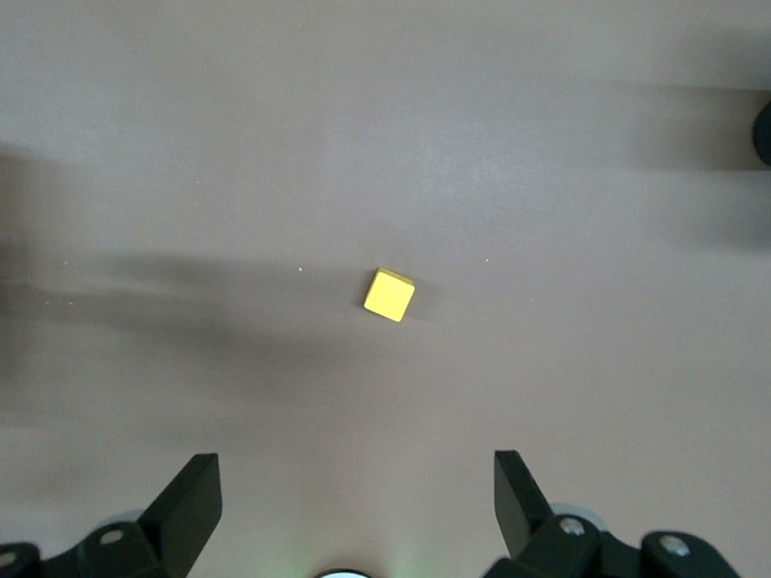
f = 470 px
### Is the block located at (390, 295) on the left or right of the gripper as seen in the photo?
Right.

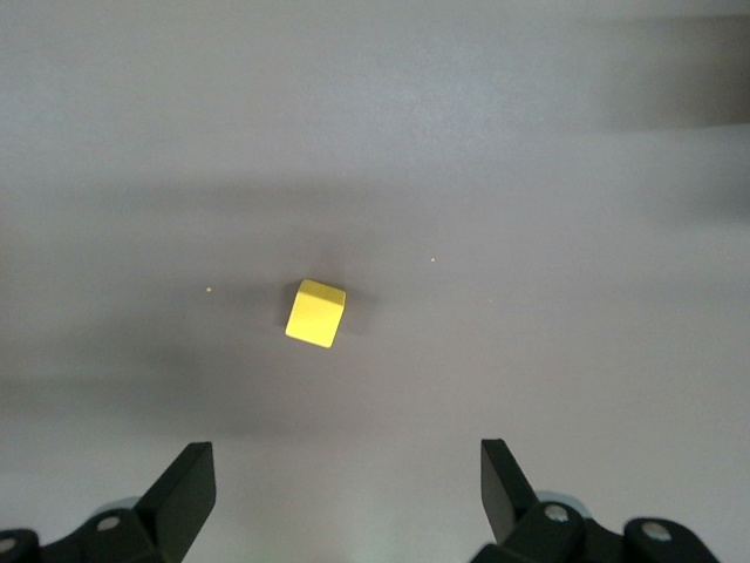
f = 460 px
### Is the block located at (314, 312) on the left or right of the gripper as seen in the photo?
Left.

